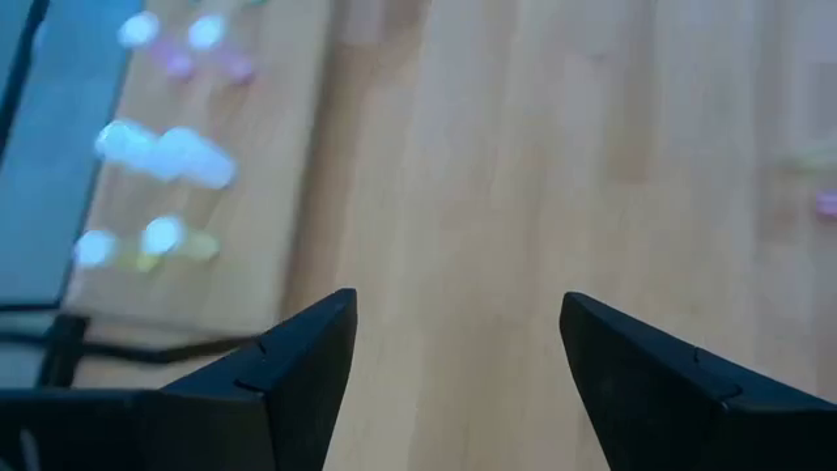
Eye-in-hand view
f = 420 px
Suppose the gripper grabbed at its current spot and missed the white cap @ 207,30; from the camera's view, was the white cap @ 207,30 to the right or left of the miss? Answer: left
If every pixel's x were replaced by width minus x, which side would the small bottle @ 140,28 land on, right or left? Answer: right
